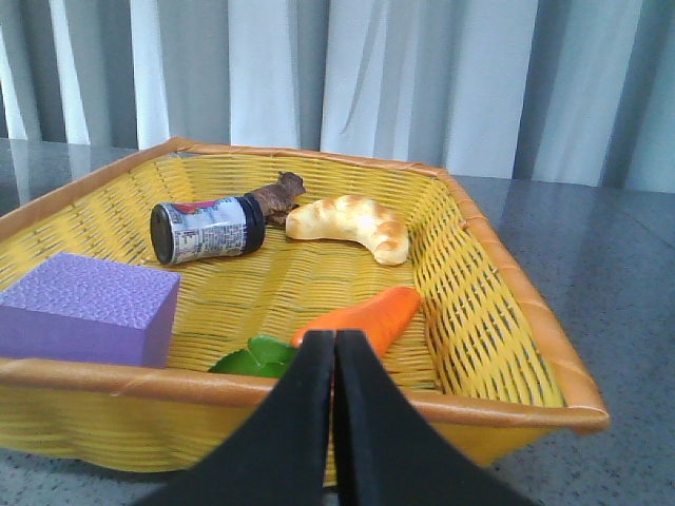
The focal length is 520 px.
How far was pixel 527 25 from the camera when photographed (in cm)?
67.1

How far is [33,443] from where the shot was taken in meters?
0.217

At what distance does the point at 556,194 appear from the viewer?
0.711 meters

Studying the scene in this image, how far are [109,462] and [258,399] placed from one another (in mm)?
97

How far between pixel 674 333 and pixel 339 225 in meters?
0.270

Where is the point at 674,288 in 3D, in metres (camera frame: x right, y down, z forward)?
(0.296, 0.041, 0.455)

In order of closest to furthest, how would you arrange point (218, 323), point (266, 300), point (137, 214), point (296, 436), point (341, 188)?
1. point (296, 436)
2. point (218, 323)
3. point (266, 300)
4. point (137, 214)
5. point (341, 188)

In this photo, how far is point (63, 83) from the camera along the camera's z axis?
2.440ft

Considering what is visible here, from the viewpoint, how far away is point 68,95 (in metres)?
0.750

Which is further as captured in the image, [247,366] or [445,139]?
[445,139]

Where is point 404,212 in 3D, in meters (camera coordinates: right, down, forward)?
(0.072, -0.029, 0.530)

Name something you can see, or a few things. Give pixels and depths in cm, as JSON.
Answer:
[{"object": "purple block", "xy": [88, 309], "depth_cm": 21.7}, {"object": "yellow basket", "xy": [497, 275], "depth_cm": 28.6}]

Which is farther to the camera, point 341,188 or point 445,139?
point 445,139

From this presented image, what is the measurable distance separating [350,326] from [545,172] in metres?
0.592

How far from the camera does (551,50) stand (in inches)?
27.68

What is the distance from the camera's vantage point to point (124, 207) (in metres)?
0.406

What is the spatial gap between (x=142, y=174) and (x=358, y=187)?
0.209 meters

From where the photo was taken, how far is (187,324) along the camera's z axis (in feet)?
1.093
